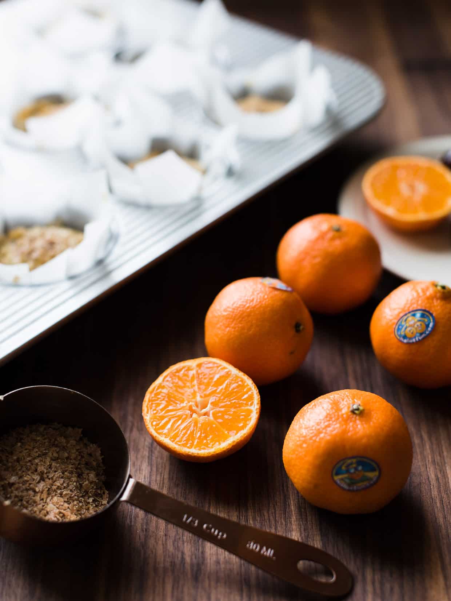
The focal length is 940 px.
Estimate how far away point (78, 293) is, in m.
0.485
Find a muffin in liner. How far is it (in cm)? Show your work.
Location: (164, 162)
Endpoints: (92, 166), (238, 159)
Size in the image = sqrt((238 - 92)^2 + (166 - 159)^2) = 146 px
True size ≈ 8.7 cm
Distance = focal length * true size / size in the image = 940 * 8.7 / 146 = 56.0 cm
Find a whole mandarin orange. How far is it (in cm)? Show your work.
Location: (348, 451)
Endpoints: (284, 445), (411, 459)
Size in the image = sqrt((411 - 284)^2 + (459 - 445)^2) = 128 px
True size ≈ 5.7 cm
Distance = focal length * true size / size in the image = 940 * 5.7 / 128 = 41.9 cm
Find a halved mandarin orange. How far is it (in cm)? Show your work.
Location: (201, 410)
Endpoints: (142, 416), (259, 404)
Size in the image = sqrt((259 - 142)^2 + (416 - 404)^2) = 118 px
True size ≈ 5.5 cm
Distance = focal length * true size / size in the image = 940 * 5.5 / 118 = 43.8 cm
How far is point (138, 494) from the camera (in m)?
0.414
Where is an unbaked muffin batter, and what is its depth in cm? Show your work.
Location: (38, 110)
Endpoints: (12, 121), (68, 100)
Size in the image = sqrt((68 - 12)^2 + (121 - 100)^2) = 60 px
True size ≈ 4.1 cm
Distance = focal length * true size / size in the image = 940 * 4.1 / 60 = 64.2 cm
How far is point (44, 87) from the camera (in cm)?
65.0
